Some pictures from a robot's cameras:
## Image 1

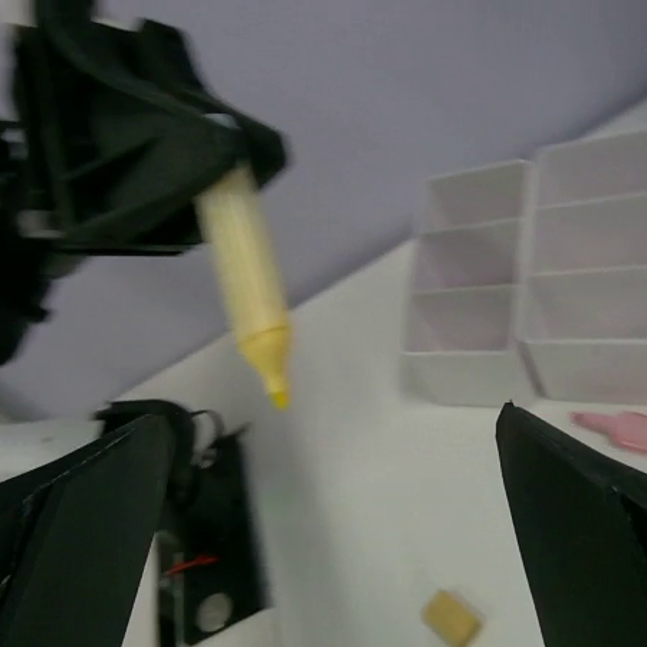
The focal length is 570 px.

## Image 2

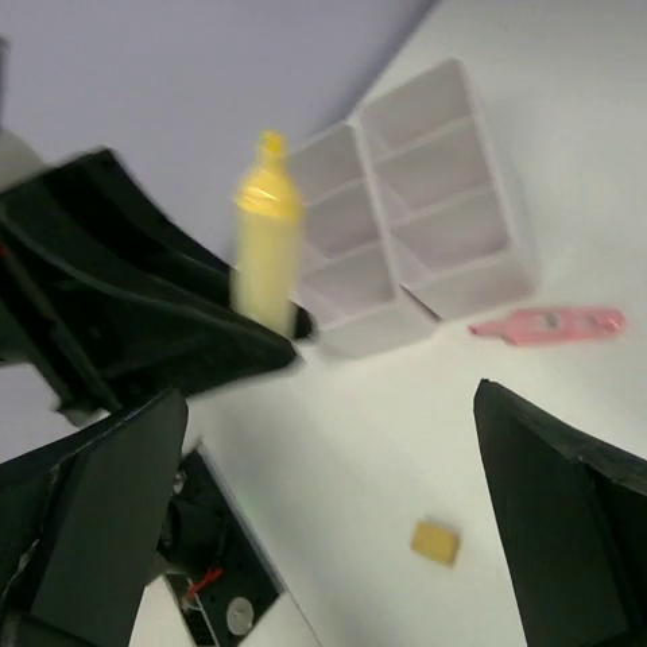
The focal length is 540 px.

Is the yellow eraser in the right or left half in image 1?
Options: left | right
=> right
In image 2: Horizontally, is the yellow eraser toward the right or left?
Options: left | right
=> right
